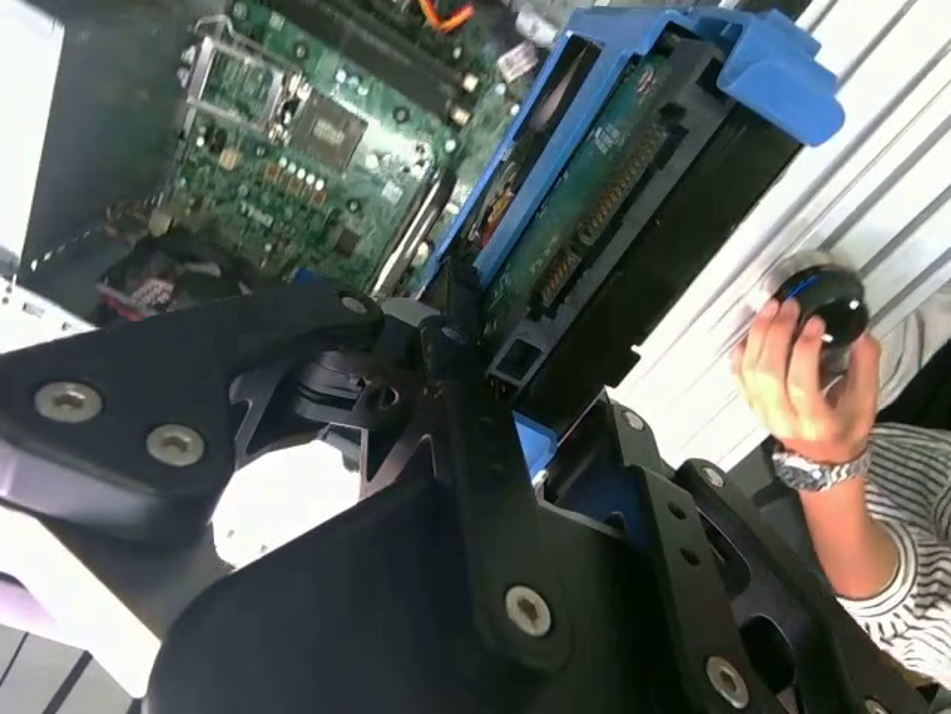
Does the width of the square chip near <329, 133> exceed 1 inch?
Yep

Need depth of the square chip near <329, 133> from the camera. A rough figure will do.
16 inches

